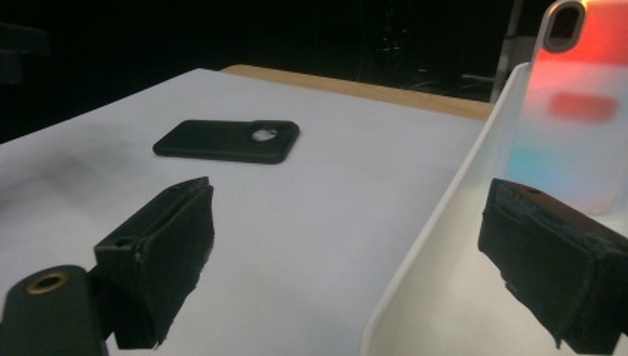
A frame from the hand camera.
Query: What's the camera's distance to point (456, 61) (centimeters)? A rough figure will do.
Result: 162 centimeters.
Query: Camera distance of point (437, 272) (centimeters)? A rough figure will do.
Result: About 16 centimeters from the camera.
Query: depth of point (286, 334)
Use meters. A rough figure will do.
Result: It's about 0.19 meters away.
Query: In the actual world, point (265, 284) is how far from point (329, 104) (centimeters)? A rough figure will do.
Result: It's about 29 centimeters.
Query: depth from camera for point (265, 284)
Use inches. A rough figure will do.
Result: I'd say 9 inches.
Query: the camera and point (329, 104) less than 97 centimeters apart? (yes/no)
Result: Yes
